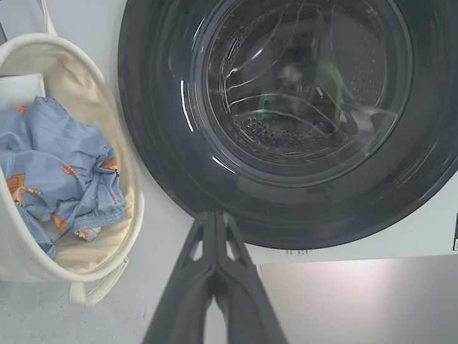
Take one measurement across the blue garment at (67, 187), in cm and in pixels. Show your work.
Physical size ≈ 20.5 cm
Opposite edges: (35, 99), (87, 240)
Size in pixels = √((87 - 35)² + (240 - 99)²) = 150 px
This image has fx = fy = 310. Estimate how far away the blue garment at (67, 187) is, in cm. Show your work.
Distance from the camera = focal length × physical size / size in pixels = 310 × 20.5 / 150 = 42.4 cm
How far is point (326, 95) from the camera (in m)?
0.453
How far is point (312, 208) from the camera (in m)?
0.474
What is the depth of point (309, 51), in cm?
44.0
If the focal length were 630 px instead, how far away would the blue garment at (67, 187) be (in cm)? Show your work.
Distance from the camera = focal length × physical size / size in pixels = 630 × 20.5 / 150 = 86.1 cm
